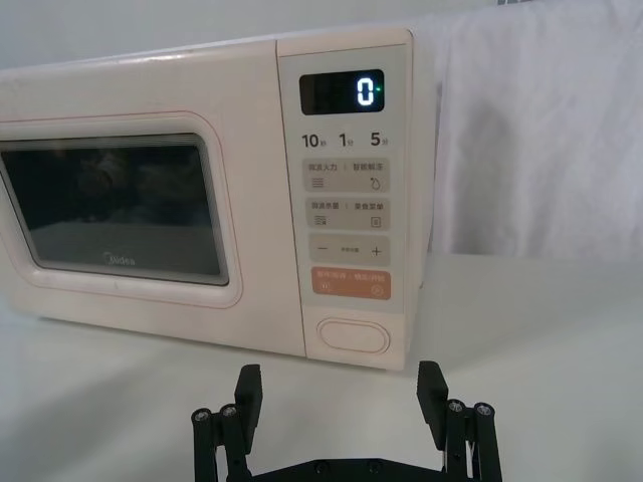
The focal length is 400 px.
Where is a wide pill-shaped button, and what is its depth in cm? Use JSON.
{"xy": [354, 335], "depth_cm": 30.6}
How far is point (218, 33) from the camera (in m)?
0.78
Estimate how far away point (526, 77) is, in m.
0.50
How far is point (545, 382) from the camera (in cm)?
30.7
